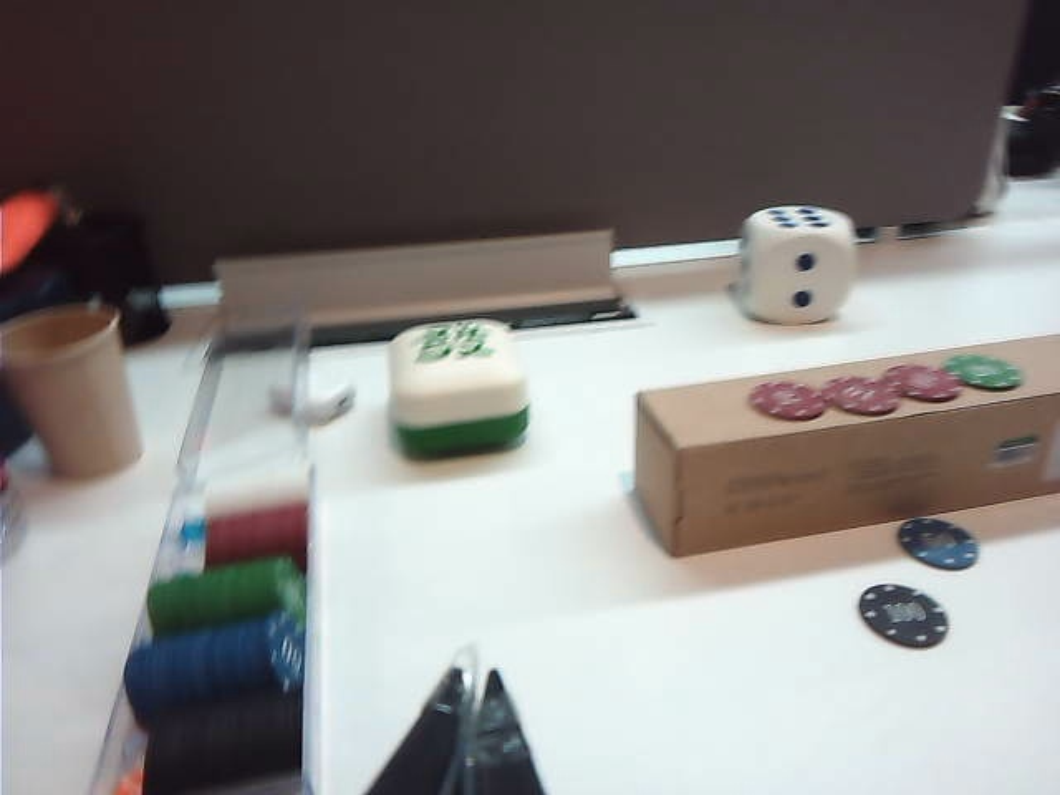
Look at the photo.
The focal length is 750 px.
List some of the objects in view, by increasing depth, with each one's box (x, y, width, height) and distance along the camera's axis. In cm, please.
1. blue poker chip: [267, 613, 38, 79], 31.1 cm
2. black poker chip: [858, 585, 91, 63], 35.0 cm
3. cardboard box: [636, 336, 424, 220], 37.2 cm
4. blue poker chip: [898, 517, 81, 53], 39.3 cm
5. red poker chip: [749, 381, 77, 40], 39.4 cm
6. red poker chip: [822, 376, 79, 40], 39.8 cm
7. red poker chip: [883, 364, 79, 38], 40.5 cm
8. green poker chip: [944, 354, 80, 37], 41.5 cm
9. brown paper cup: [0, 305, 142, 172], 43.2 cm
10. white dice: [734, 205, 122, 120], 61.8 cm

